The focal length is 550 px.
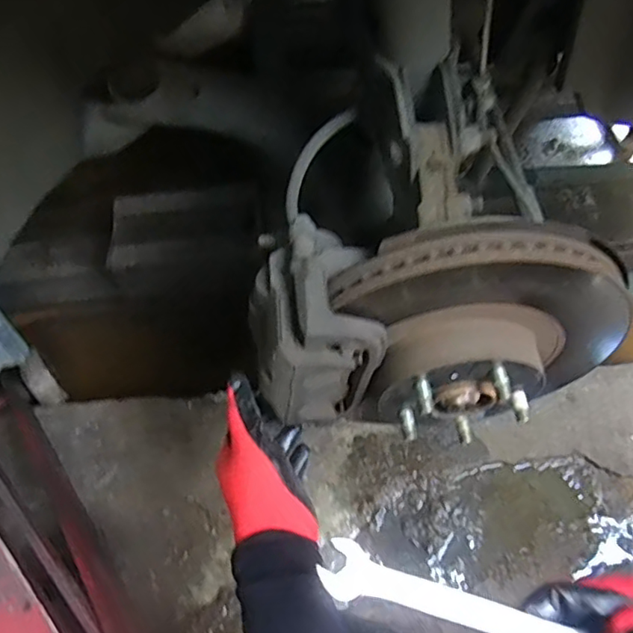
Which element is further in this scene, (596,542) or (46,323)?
(46,323)

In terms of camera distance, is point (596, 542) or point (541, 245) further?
point (596, 542)

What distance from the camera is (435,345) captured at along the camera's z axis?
0.425 meters

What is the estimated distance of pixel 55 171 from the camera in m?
0.573

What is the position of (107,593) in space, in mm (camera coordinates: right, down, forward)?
(-233, 309, 618)

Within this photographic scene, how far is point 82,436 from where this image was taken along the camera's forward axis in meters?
0.826

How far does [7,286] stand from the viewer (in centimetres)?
89.8

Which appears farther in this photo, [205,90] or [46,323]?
[46,323]

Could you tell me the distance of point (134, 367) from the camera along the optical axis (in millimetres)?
977

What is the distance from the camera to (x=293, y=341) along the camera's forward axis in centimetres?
40.3

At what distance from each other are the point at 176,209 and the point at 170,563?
1.675ft

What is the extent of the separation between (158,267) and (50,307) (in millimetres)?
225

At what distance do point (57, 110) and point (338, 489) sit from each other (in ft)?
1.889

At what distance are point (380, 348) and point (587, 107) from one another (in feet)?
1.551

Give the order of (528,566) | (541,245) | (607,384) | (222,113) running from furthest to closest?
(607,384)
(528,566)
(222,113)
(541,245)

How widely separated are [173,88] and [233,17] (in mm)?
156

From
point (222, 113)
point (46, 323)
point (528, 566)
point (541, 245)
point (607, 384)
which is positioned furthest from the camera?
point (46, 323)

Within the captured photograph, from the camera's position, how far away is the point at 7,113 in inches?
19.40

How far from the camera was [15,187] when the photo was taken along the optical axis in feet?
1.740

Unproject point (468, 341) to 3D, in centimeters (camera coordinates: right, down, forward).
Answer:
(11.6, 1.9, 42.3)

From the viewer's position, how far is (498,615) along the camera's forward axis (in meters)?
0.320

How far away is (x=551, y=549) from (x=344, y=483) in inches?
11.10

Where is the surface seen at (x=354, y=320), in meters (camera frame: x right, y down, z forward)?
(0.027, 0.003, 0.396)
